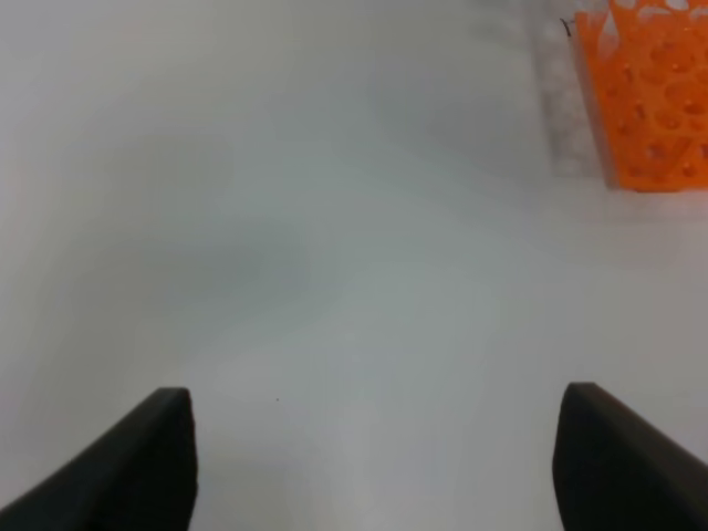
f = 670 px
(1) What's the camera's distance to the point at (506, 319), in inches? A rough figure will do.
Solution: Maybe 14 in.
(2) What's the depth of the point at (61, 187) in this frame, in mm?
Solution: Looks like 384 mm.
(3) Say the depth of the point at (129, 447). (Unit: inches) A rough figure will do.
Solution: It's roughly 4 in from the lens.
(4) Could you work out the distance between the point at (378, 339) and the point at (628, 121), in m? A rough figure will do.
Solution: Somewhere around 0.19 m.
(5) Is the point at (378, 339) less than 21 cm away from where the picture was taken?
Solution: no
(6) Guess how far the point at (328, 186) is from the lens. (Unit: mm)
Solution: It's roughly 387 mm from the lens.
